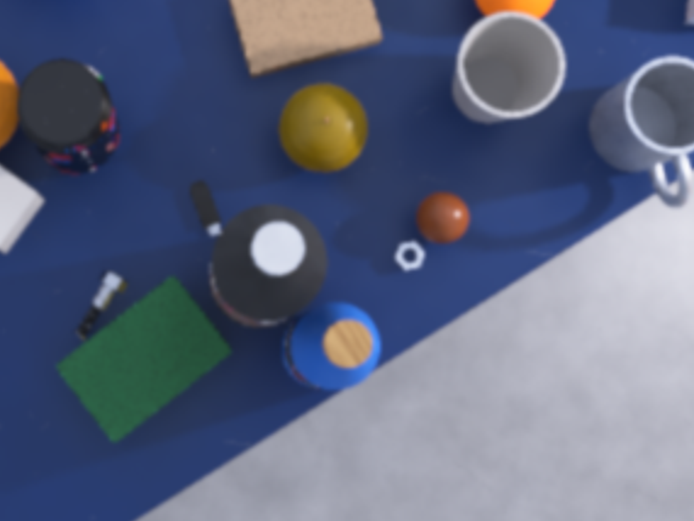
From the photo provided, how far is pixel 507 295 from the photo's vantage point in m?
2.148

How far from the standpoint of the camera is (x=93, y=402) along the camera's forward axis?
1.160 meters

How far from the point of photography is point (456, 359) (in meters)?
2.135

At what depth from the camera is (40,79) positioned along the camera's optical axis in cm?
106.7

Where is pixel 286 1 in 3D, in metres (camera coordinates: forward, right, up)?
(1.207, -0.047, 0.201)

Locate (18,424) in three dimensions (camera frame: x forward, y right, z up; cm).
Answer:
(118.6, -25.3, -12.6)

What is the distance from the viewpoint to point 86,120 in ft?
3.503

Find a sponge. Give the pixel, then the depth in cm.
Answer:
[144,359], 116.6 cm

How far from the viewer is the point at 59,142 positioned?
106.5 centimetres

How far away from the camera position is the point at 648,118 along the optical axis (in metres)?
1.246

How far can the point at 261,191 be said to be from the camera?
1.217 meters

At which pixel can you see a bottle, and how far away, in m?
(271, 259), 0.912 m
